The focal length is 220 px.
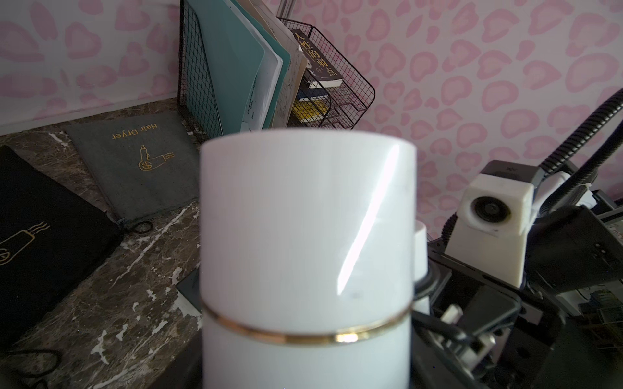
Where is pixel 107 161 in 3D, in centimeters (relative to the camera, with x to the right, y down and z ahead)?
(-38.9, -6.0, 43.1)

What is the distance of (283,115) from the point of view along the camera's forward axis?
1.665 ft

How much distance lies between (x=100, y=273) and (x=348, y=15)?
870 millimetres

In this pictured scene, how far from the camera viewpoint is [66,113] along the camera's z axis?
469 millimetres

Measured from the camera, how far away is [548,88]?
1.711 feet

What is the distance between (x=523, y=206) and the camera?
0.426ft

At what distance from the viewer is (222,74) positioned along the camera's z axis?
41.3 cm

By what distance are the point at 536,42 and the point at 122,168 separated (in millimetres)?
946

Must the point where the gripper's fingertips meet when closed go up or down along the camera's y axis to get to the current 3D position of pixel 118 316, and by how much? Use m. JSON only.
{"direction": "down", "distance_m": 0.127}

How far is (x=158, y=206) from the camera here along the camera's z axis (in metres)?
0.429

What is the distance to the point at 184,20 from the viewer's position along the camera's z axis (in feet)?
1.433

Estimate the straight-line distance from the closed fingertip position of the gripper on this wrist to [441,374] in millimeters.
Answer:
51

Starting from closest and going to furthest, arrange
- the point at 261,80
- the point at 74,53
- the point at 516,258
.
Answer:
the point at 516,258, the point at 261,80, the point at 74,53

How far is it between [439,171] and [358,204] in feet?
2.625

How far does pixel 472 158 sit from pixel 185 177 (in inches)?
31.49

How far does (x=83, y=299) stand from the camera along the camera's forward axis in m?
0.329

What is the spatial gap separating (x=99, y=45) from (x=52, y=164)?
24.0 cm

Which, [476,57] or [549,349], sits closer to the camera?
[549,349]

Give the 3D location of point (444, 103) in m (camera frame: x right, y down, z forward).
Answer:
(0.415, -0.250, 0.645)

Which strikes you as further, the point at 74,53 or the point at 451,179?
the point at 451,179

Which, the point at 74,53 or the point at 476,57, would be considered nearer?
the point at 74,53

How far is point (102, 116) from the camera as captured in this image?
0.486 meters

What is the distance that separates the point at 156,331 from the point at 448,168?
2.750 ft

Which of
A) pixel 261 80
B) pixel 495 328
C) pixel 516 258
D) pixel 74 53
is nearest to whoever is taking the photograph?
pixel 495 328

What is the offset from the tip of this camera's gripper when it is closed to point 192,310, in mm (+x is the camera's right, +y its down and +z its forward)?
(-196, 141, 287)

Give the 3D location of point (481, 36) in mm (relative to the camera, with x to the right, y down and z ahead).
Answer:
(446, -370, 547)

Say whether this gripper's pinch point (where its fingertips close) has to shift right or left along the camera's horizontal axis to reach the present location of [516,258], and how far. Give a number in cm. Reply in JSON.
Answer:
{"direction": "right", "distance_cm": 14.2}
